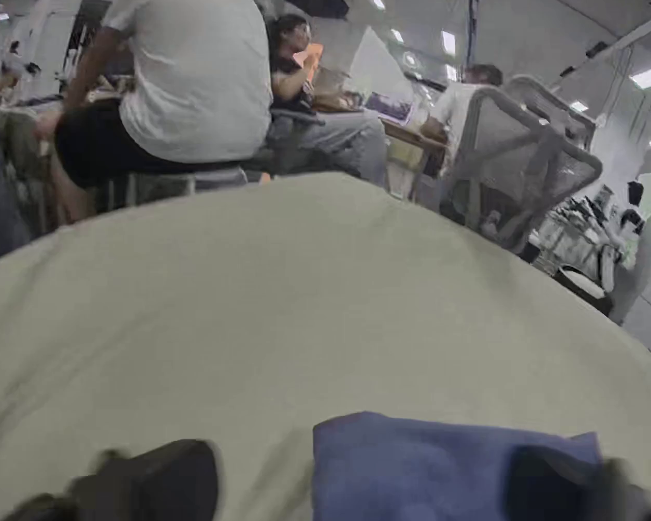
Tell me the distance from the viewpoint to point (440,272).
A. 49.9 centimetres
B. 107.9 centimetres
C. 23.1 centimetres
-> A
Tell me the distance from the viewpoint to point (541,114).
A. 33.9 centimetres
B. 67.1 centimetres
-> B
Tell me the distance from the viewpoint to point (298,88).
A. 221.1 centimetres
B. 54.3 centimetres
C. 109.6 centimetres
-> C
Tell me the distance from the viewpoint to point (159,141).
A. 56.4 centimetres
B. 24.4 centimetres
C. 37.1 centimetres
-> A
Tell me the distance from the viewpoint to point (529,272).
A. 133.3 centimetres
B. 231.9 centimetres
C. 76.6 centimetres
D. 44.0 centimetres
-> C
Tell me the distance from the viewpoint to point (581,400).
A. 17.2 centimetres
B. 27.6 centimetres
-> B
